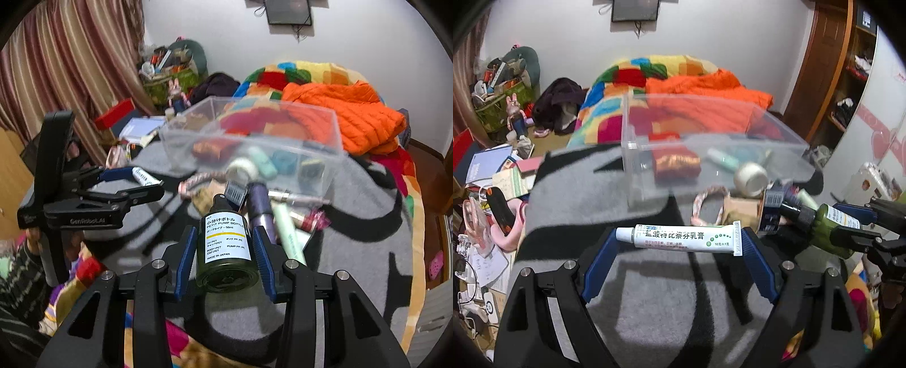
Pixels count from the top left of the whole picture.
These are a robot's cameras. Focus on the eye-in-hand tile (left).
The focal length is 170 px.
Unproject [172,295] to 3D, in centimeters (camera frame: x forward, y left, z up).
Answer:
(6.3, 2.2, -4.6)

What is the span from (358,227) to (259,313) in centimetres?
15.5

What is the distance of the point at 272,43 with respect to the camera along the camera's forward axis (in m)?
1.18

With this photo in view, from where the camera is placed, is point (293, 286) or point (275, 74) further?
point (275, 74)

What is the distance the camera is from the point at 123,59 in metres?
1.28

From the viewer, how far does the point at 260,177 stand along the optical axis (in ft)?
0.75

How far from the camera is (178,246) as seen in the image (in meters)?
0.09

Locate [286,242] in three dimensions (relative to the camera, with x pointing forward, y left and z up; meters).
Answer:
(0.145, -0.058, -0.049)

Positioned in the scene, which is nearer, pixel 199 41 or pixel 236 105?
pixel 236 105

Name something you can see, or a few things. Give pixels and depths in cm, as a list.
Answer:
- green pump bottle (226, 246): 10.6 cm

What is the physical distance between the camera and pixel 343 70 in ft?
1.86

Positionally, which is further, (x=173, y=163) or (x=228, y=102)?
(x=228, y=102)

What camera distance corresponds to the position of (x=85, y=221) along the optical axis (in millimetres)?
109

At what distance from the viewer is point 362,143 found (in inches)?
13.91

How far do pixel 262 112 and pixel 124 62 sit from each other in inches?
75.69

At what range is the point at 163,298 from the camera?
64mm

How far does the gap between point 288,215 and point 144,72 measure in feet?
7.09

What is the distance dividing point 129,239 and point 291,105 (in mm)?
338
